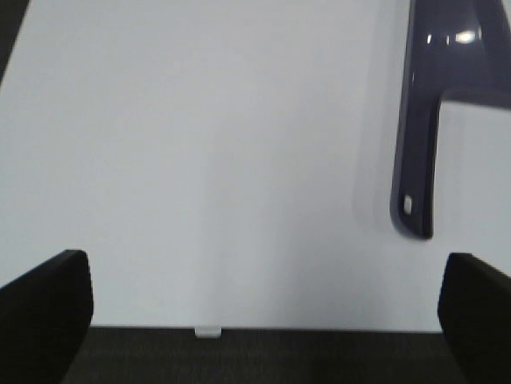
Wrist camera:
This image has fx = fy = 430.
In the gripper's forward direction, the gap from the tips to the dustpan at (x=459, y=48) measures 316 millimeters.
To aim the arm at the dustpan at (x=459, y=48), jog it 182 millimeters to the right and 33 millimeters up.
